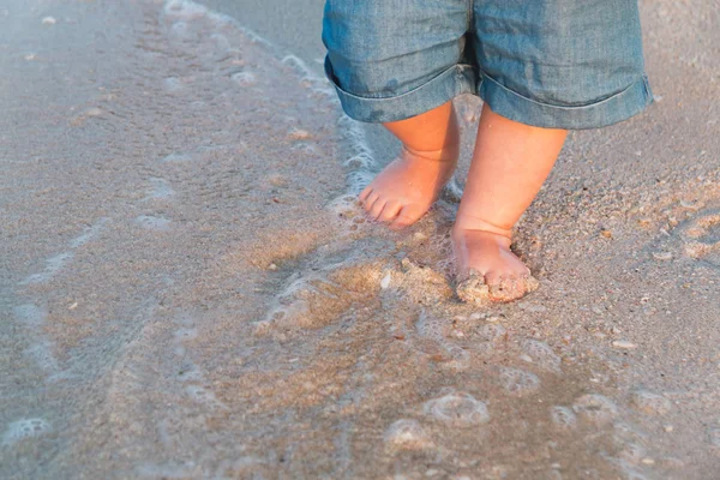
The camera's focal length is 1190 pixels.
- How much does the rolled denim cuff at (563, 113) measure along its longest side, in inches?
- 5.1 in
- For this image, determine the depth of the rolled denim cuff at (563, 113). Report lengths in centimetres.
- 89.7 cm
